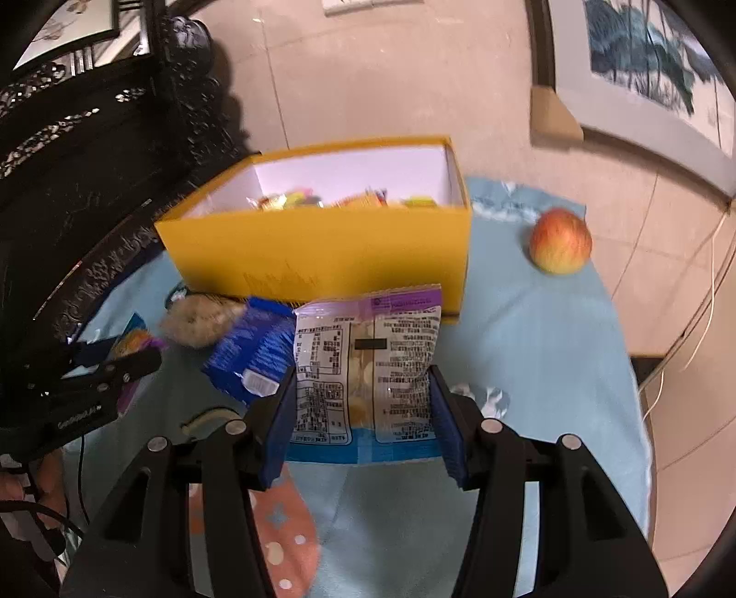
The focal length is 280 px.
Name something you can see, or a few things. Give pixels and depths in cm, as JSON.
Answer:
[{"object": "purple-topped bag", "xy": [366, 364], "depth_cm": 11.6}, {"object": "box", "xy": [322, 249], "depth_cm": 22.3}, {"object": "apple", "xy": [560, 240], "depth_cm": 24.2}]

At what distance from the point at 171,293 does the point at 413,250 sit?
0.37m

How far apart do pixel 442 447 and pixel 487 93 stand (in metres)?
0.51

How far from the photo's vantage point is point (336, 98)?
421mm

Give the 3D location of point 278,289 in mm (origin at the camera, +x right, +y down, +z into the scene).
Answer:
(-86, -12, 270)

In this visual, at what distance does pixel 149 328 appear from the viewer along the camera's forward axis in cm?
30.8

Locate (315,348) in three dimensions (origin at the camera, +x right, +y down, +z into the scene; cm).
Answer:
(-2.2, 2.1, 12.1)

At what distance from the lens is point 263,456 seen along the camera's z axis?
0.07 metres

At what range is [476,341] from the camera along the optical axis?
0.783 feet

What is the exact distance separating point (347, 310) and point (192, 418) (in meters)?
0.20

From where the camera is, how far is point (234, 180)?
37.7cm

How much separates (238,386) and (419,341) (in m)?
0.16

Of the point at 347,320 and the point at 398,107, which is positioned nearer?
the point at 347,320

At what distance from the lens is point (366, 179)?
397mm

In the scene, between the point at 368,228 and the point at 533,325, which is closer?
the point at 368,228

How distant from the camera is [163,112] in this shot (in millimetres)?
370

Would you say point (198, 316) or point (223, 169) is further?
point (223, 169)

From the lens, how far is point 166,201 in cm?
43.4
